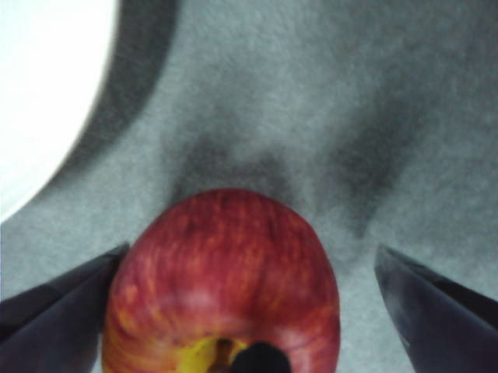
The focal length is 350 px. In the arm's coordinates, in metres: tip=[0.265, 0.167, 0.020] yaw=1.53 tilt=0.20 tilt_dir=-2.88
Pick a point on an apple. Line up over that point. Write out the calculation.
Apple: at (225, 280)
Where the gripper would land: (254, 253)
Gap right in the picture ≈ -0.005 m
Gap up in the picture ≈ 0.013 m (measured in the arm's xy plane; from this camera angle, the point appears below the landing spot)
Picture right, in the arm's axes = (cos(yaw), sin(yaw)) = (cos(1.53), sin(1.53)) = (0.041, 0.999)
Picture up, in the arm's axes = (-sin(yaw), cos(yaw)) = (-0.999, 0.041)
Move = gap right × picture right + gap up × picture up = -0.005 × (0.041, 0.999) + 0.013 × (-0.999, 0.041) = (-0.013, -0.004) m
Goal = tip + move = (0.265, 0.167) + (-0.013, -0.004) = (0.252, 0.163) m
Distance to move = √((-0.013)² + (-0.004)²) = 0.014 m
Lined up to begin with (within 0.02 m)? 0.014 < 0.02, so yes
